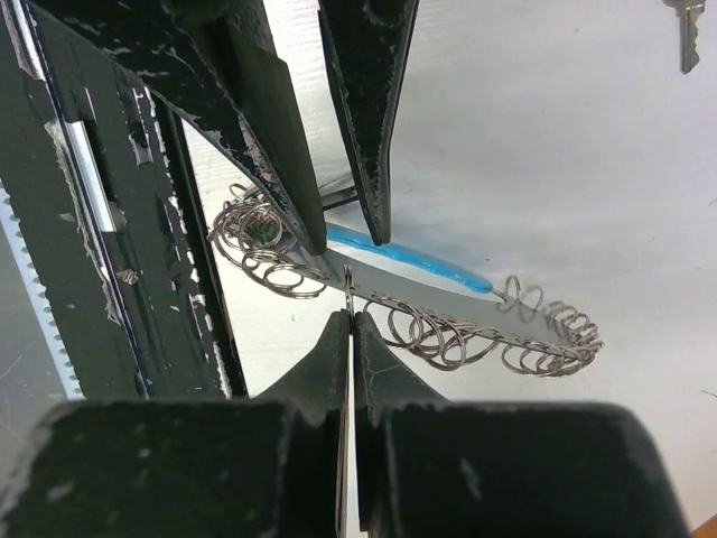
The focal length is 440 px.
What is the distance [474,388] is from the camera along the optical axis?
29.1 cm

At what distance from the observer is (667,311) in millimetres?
263

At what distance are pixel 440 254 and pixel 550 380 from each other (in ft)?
0.367

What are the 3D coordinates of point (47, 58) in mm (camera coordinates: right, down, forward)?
(-182, -124, 254)

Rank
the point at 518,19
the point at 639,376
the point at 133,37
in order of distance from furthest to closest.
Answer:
1. the point at 639,376
2. the point at 518,19
3. the point at 133,37

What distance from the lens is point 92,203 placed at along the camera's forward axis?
0.912 ft

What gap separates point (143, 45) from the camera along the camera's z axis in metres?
0.073

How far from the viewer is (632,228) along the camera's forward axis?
251 millimetres

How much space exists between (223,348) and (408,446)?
0.952 ft

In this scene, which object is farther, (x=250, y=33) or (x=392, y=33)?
(x=250, y=33)

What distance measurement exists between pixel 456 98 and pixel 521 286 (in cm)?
11.8

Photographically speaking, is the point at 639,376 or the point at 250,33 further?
the point at 639,376

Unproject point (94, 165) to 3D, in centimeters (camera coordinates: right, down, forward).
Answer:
(-16.5, -6.6, 27.1)

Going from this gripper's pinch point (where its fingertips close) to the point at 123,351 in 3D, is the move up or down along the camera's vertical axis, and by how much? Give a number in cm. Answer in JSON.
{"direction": "down", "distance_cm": 4.0}

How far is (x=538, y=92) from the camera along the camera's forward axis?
0.774 ft

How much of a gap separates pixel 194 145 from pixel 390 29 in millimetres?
218

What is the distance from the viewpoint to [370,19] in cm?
7.3

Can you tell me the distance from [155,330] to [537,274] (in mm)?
254

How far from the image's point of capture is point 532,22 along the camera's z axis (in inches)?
8.93

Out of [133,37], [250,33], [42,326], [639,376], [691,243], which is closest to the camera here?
[133,37]

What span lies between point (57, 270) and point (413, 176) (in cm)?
24.4

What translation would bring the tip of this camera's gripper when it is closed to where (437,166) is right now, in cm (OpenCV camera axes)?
(4.7, -7.7, 10.3)

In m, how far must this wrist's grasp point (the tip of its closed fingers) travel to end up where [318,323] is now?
0.142

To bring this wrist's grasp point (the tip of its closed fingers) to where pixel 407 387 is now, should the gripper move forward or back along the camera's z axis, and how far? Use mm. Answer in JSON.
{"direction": "back", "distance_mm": 66}

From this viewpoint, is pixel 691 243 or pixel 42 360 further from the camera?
pixel 42 360

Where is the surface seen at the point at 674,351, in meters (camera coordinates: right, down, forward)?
(0.198, 0.050, 0.270)

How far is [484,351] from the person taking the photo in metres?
0.270
